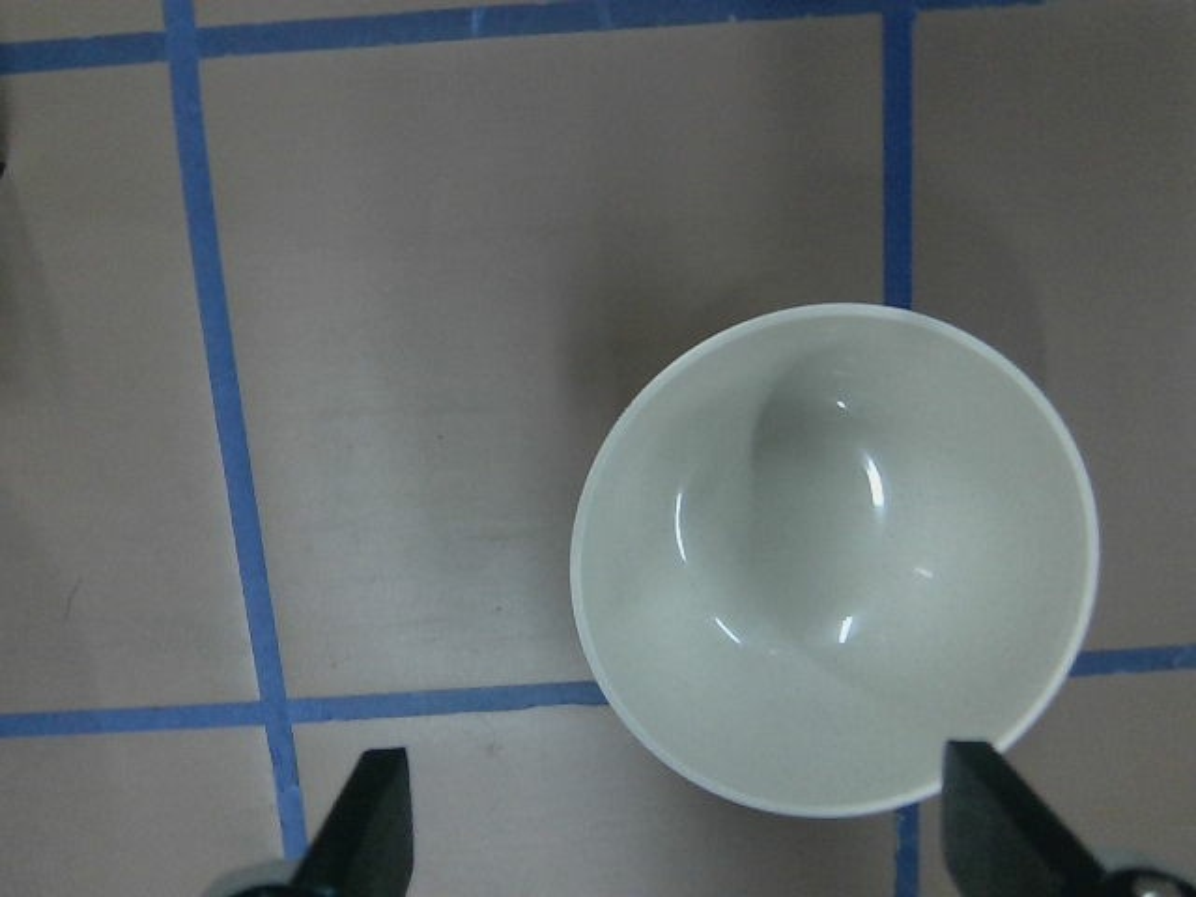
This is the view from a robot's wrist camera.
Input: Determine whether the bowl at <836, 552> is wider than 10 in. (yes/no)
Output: no
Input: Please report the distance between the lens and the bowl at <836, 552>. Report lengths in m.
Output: 0.319
